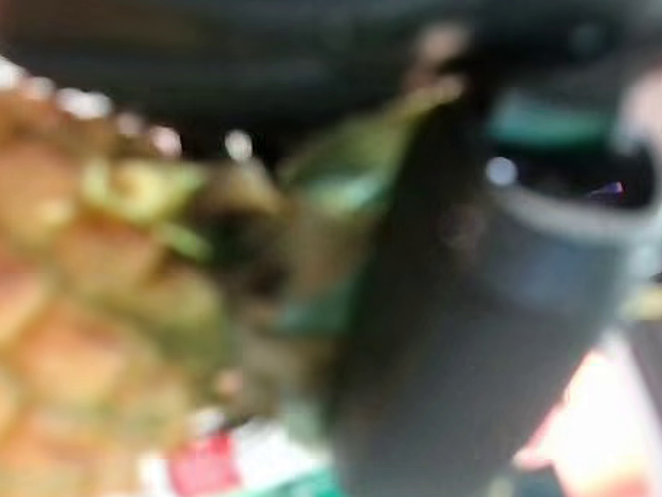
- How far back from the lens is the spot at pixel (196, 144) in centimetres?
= 7.3
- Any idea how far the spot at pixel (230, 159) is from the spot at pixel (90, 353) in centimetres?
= 3.8
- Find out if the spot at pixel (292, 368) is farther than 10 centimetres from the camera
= no
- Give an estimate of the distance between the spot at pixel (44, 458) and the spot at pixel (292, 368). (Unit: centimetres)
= 4.2
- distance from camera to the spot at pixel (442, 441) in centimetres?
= 6.0
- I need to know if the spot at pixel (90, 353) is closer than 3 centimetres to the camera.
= no
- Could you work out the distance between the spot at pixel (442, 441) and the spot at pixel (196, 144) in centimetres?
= 5.9
